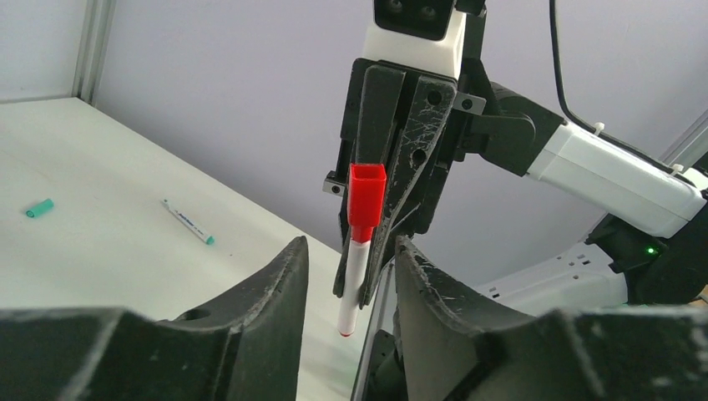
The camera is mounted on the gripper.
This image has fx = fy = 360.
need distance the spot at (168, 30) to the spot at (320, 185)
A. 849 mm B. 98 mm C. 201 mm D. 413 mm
D
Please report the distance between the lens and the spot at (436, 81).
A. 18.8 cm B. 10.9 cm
A
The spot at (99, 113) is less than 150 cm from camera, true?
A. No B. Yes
B
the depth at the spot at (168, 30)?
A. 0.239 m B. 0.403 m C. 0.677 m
C
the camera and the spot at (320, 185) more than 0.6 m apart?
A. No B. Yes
B
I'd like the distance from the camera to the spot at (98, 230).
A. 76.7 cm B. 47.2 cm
B
